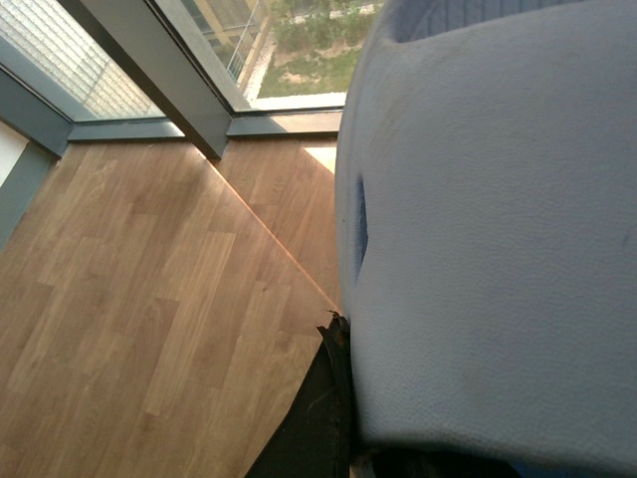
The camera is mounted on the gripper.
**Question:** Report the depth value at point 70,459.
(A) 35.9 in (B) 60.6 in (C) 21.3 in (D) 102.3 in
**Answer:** A

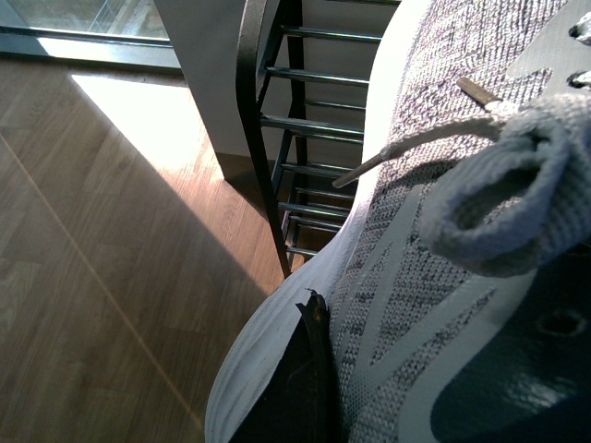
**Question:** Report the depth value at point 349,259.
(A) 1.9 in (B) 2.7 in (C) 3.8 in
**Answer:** C

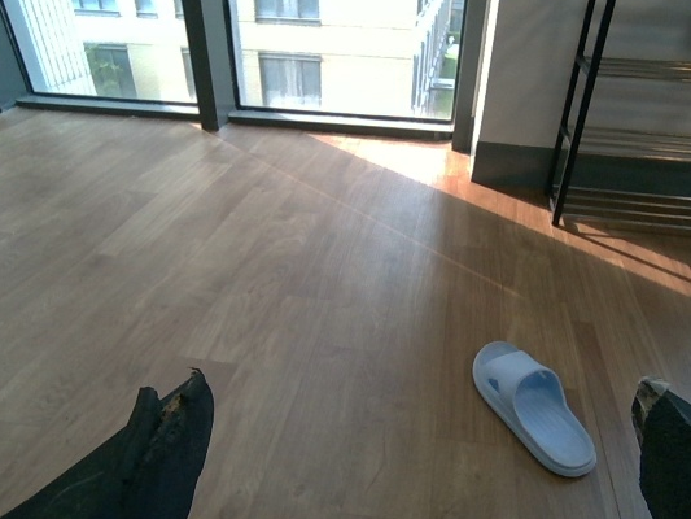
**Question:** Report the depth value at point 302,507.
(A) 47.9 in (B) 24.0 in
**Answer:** B

